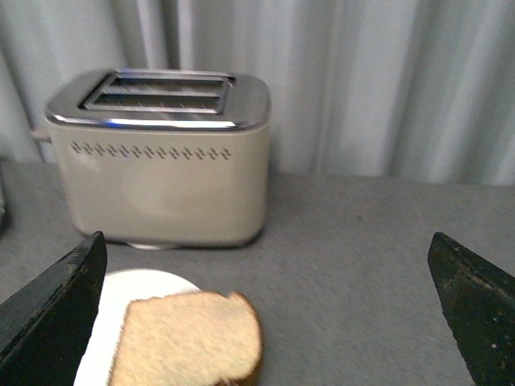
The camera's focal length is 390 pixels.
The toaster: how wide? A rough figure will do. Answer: 0.24 m
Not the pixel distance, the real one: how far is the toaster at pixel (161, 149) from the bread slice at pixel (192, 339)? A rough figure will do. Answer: 0.19 m
